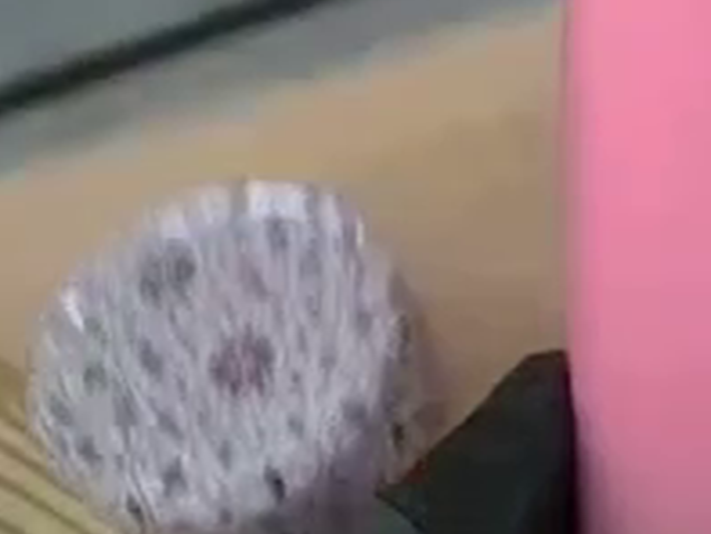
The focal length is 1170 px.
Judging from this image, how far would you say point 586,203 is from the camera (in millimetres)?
98

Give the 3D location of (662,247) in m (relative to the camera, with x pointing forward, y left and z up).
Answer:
(0.093, -0.025, 0.002)

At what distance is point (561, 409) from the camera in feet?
0.32

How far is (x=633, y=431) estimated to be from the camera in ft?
0.28

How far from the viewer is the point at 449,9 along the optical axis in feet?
5.55

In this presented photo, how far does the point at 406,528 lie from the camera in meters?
0.08

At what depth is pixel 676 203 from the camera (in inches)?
3.72

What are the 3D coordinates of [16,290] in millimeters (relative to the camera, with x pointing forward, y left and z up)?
(435, 112, -7)

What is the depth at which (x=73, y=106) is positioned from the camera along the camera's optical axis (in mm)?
1775

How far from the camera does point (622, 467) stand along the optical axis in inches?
3.36

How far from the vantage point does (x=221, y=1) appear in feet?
5.95

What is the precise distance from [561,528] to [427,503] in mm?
13

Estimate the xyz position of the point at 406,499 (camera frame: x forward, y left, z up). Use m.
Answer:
(0.081, -0.004, -0.016)
